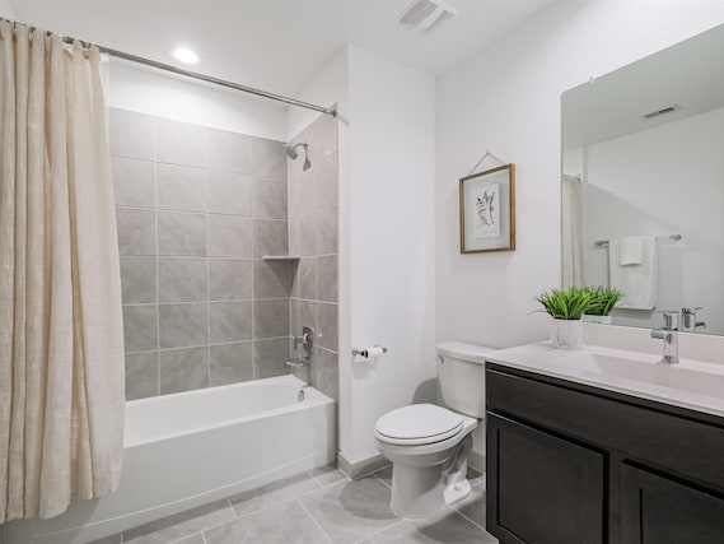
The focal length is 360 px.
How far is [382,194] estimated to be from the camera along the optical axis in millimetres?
2220

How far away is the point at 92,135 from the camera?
5.23 feet

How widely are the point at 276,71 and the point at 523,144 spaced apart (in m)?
1.65

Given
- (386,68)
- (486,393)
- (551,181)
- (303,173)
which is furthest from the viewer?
(303,173)

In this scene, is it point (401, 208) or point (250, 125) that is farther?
point (250, 125)

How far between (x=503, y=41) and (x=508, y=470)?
2.18 m

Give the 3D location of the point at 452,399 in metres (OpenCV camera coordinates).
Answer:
(0.52, 0.73, 2.03)

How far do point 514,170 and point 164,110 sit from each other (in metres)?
2.30

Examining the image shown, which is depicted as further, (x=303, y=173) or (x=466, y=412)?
(x=303, y=173)

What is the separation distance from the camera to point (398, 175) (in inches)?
90.4

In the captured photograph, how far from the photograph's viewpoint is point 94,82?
1.61m

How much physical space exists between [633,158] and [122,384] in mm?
2473

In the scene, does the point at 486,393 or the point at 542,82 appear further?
the point at 542,82

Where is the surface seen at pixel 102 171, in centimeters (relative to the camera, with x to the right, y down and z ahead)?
(-117, -45, 162)

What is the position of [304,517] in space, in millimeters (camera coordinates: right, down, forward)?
(-284, 1221, 1776)

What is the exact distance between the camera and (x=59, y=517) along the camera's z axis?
5.25 ft

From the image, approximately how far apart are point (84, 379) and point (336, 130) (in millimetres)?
1806

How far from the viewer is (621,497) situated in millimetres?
1081

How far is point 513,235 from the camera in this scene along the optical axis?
1.96 m

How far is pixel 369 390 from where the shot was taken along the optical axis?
7.16ft

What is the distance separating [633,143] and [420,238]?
1.21 m

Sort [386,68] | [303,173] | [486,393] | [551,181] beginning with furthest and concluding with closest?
[303,173], [386,68], [551,181], [486,393]

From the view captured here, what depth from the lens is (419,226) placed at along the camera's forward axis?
2.40 metres
